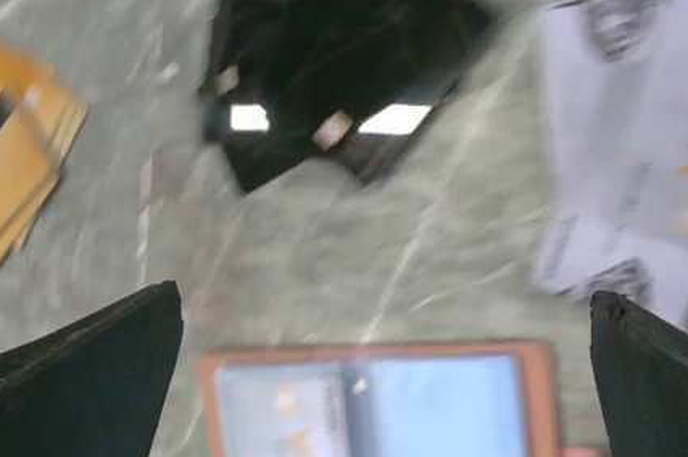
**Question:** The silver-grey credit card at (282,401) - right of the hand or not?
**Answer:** no

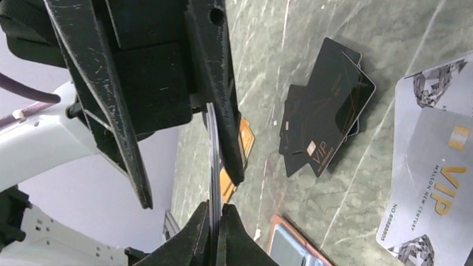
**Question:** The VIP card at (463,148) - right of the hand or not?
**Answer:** yes

